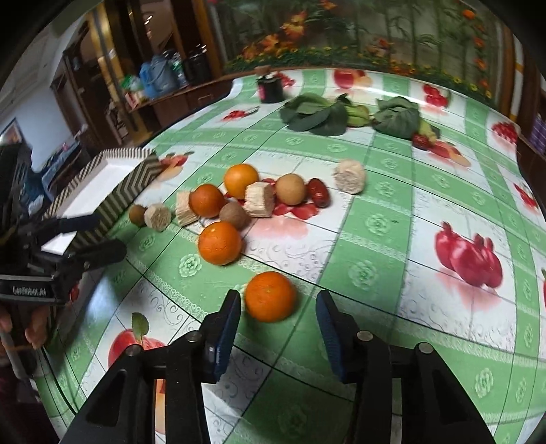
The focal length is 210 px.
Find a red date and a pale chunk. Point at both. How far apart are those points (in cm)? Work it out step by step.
Red date: at (318, 193), depth ≈ 16.6 cm
Pale chunk: at (348, 172), depth ≈ 16.2 cm
Gap across the image ≈ 3.3 cm
Depth gap = 16.6 - 16.2 = 0.4 cm
Distance = sqrt(gap across the image^2 + depth gap^2) = sqrt(3.3^2 + 0.4^2) = 3.3 cm
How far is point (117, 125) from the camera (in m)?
2.839
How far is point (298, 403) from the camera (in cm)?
9.2
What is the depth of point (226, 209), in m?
0.163
